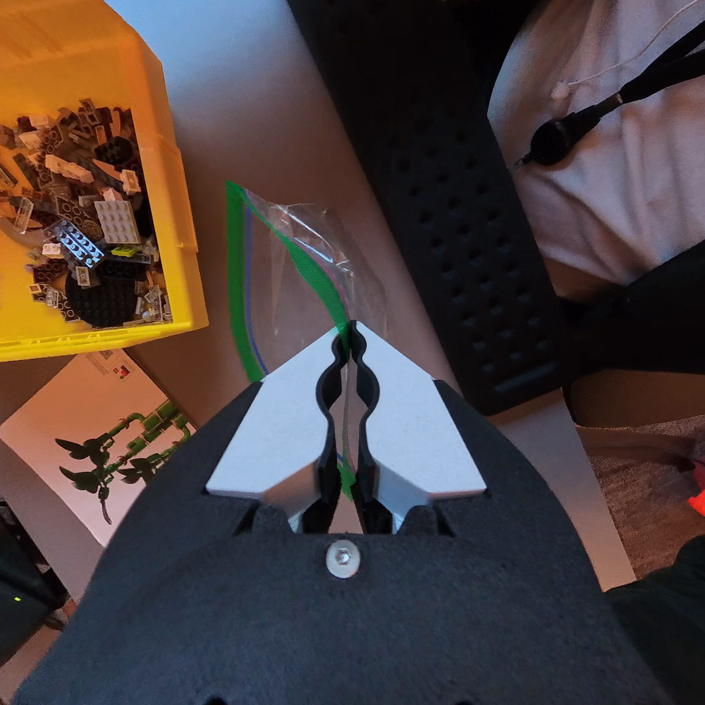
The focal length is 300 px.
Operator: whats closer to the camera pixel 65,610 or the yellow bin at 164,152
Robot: the yellow bin at 164,152
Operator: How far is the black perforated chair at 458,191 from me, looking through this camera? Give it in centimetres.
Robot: 23.3 cm
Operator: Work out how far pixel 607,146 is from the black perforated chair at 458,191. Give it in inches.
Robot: 4.4 in
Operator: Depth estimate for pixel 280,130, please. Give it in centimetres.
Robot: 25.2 cm
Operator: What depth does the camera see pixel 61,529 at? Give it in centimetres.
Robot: 32.9 cm
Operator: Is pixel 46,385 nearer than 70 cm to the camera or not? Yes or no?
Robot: yes
